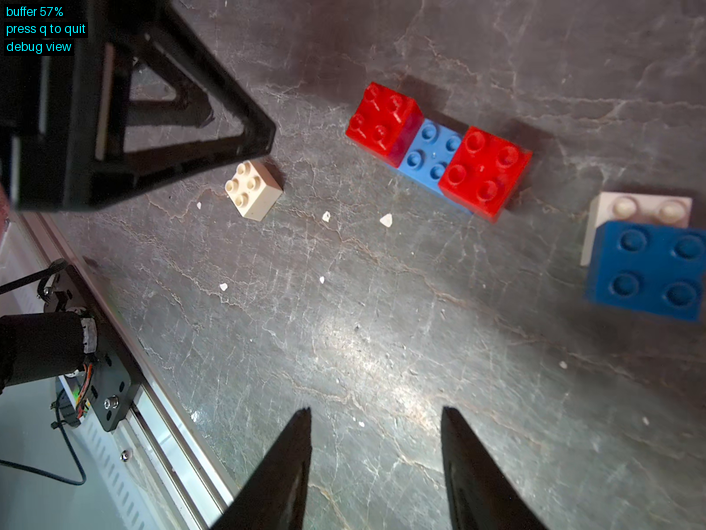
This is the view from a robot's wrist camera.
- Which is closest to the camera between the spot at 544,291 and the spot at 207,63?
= spot at 207,63
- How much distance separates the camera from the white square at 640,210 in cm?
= 12.3
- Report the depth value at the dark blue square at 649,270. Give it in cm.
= 10.7
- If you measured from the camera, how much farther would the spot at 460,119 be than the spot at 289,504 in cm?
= 10.3
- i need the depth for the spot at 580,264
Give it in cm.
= 14.9
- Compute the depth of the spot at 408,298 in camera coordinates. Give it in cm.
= 19.1
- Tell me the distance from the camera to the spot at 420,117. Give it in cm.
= 16.7
